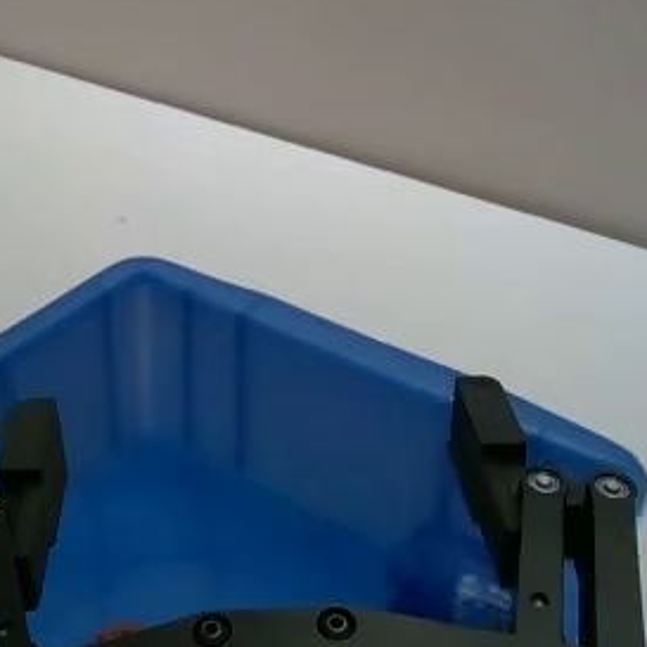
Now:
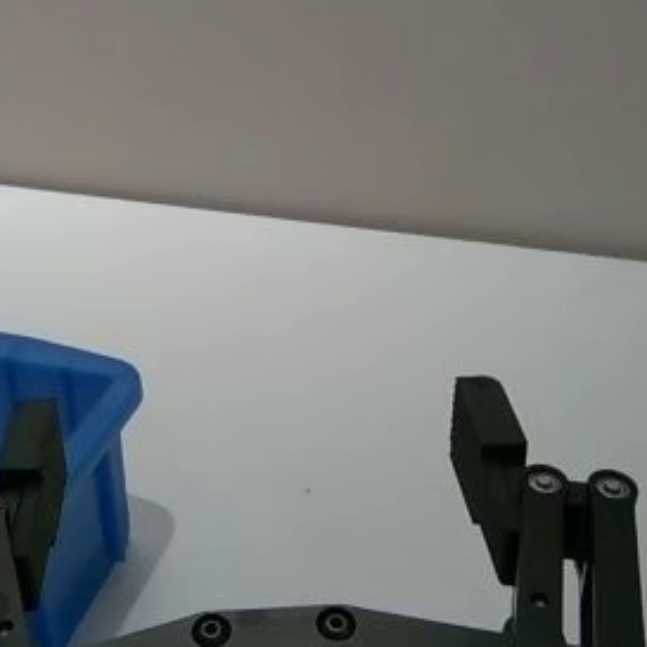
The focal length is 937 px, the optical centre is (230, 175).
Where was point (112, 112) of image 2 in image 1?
[499, 101]
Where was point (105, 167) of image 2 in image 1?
[473, 161]
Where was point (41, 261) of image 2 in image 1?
[400, 259]
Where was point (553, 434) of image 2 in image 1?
out of view
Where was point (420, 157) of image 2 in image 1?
out of view
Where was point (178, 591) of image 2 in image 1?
out of view
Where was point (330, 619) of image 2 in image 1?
on the gripper
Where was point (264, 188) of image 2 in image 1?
out of view
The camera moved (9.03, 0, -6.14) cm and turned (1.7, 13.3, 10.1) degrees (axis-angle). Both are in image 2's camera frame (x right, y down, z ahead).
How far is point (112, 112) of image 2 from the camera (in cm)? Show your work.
Match in image 1: (499, 101)
Lens distortion: small
Without the rotation = (499, 101) rotated by (-1.7, -13.3, -10.1) degrees = (261, 106)
Shift in x = 261 − 112 = 149 px
Pixels from centre = 261 − 230 = 31 px
Depth = (focal length × move right − pixels from centre × move ahead) ÷ shift = (937 × 9.03 − 31 × (-6.14)) ÷ 149 = (8461.11 − (-190.34)) ÷ 149 = 8651.45 ÷ 149 = 58.1 cm
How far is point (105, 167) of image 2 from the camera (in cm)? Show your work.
Match in image 1: (473, 161)
Lens distortion: small
Without the rotation = (473, 161) rotated by (-1.7, -13.3, -10.1) degrees = (248, 167)
Shift in x = 248 − 105 = 143 px
Pixels from centre = 248 − 230 = 18 px
Depth = (focal length × move right − pixels from centre × move ahead) ÷ shift = (937 × 9.03 − 18 × (-6.14)) ÷ 143 = (8461.11 − (-110.52)) ÷ 143 = 8571.63 ÷ 143 = 59.9 cm
